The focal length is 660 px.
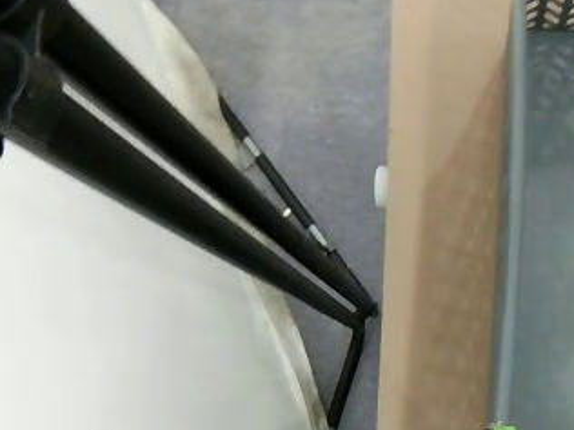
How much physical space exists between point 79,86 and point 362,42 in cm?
119.6

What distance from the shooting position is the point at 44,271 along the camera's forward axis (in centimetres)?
56.2

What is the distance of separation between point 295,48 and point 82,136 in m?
1.232

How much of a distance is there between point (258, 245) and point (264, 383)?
585 mm

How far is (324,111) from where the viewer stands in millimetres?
1374

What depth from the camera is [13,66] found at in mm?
191

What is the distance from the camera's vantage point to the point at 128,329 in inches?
25.77

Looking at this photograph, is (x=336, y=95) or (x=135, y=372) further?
(x=336, y=95)

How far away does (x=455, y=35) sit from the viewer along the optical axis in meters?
0.420

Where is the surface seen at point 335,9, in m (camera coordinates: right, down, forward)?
(0.103, -0.459, 1.422)

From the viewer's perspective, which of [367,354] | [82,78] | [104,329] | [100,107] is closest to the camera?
[82,78]

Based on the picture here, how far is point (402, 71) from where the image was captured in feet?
1.383

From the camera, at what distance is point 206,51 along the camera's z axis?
4.820 ft

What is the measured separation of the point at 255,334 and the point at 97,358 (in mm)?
494

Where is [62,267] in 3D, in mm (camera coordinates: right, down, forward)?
(-210, 47, 593)

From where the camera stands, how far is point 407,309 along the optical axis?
1.262ft

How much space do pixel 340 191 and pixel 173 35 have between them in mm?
528

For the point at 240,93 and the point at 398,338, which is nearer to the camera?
the point at 398,338

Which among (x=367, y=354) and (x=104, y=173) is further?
(x=367, y=354)

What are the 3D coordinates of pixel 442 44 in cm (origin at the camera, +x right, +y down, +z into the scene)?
(10.2, -11.4, 42.0)

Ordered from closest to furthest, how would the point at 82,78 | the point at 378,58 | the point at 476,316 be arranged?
the point at 82,78 → the point at 476,316 → the point at 378,58

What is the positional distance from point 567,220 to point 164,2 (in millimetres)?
1347

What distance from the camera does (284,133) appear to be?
1.382 meters
